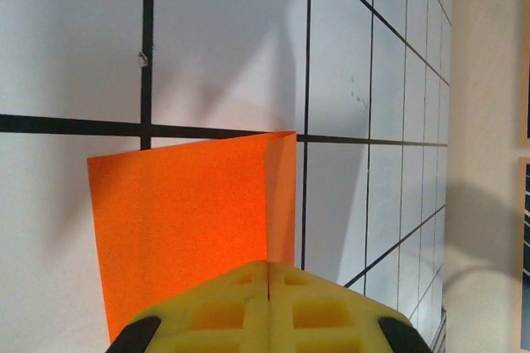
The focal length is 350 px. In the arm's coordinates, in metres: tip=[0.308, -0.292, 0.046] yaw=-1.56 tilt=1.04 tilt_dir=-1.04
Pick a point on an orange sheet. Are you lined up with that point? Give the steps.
Orange sheet: at (187, 212)
Going straight down, the gripper lands at: (199, 263)
Offset right in the image ≈ -0.003 m
Offset up in the image ≈ 0.016 m
Image right, in the arm's axes = (cos(yaw), sin(yaw)) = (cos(-1.56), sin(-1.56)) = (0.011, -1.000)
Image up, in the arm's axes = (-sin(yaw), cos(yaw)) = (1.000, 0.011)
Move = offset right × image right + offset up × image up = -0.003 × (0.011, -1.000) + 0.016 × (1.000, 0.011) = (0.016, 0.003) m
Target = tip + move = (0.308, -0.292) + (0.016, 0.003) = (0.324, -0.289) m
Length of the move = √(0.016² + 0.003²) = 0.016 m
Lined up (within 0.02 m)? 0.016 < 0.02, so yes
